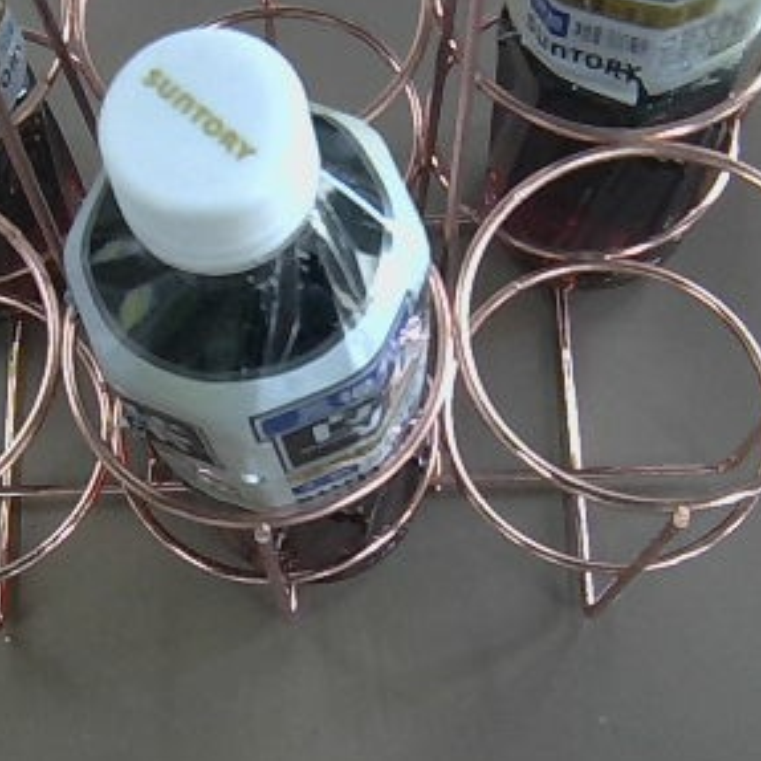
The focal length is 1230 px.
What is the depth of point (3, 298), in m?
0.346
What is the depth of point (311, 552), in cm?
35.3
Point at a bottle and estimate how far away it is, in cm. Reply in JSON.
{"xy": [247, 242], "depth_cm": 17.7}
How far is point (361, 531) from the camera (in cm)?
32.8
